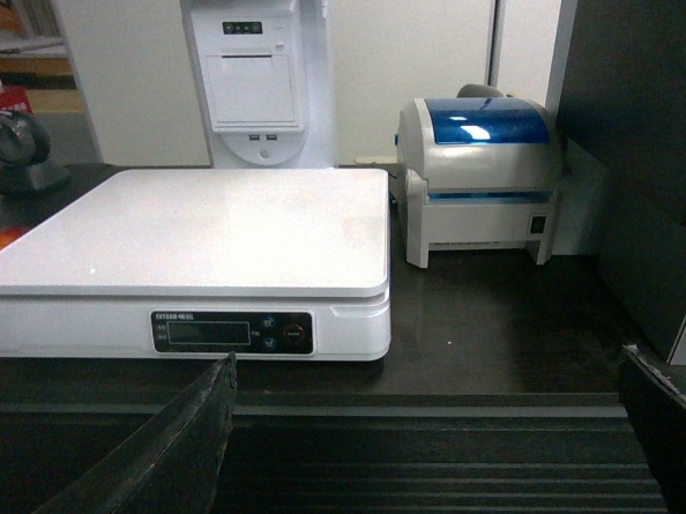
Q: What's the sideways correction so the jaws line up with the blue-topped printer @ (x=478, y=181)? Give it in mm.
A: Right: 88 mm
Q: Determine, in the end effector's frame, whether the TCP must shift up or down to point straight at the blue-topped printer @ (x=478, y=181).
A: Down
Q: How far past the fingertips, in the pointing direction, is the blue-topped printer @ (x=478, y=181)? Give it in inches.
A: 15.8 in
